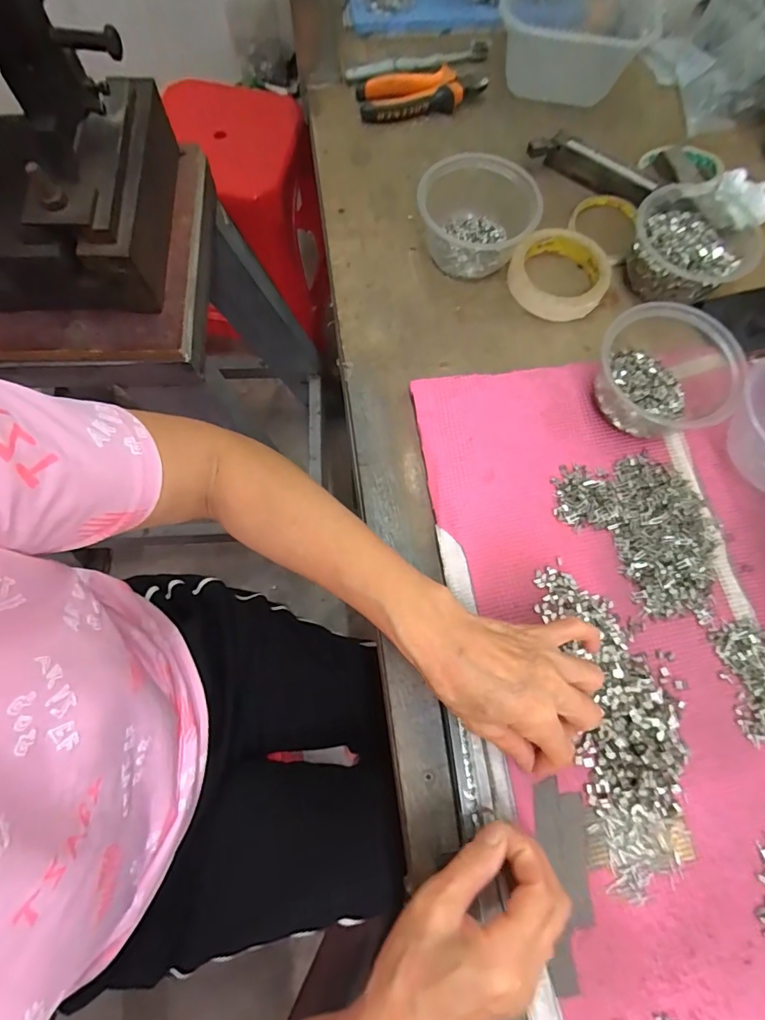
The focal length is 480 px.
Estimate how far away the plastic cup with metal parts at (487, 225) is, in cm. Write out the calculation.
Edge pixels: (477, 153), (477, 280)
Physical size across the view ≈ 12.6 cm
Apparent size = 280 - 153 = 127 px
Depth = focal length · physical size / apparent size = 480 · 12.6 / 127 = 47.6 cm
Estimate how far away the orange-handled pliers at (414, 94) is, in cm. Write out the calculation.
Edge pixels: (357, 101), (489, 82)
Physical size across the view ≈ 15.4 cm
Apparent size = √((489 - 357)² + (101 - 82)²) = 133 px
Depth = focal length · physical size / apparent size = 480 · 15.4 / 133 = 55.6 cm
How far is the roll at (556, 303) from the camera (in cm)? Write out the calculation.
Edge pixels: (506, 275), (611, 275)
Physical size across the view ≈ 10.6 cm
Apparent size = 611 - 506 = 105 px
Depth = focal length · physical size / apparent size = 480 · 10.6 / 105 = 48.5 cm
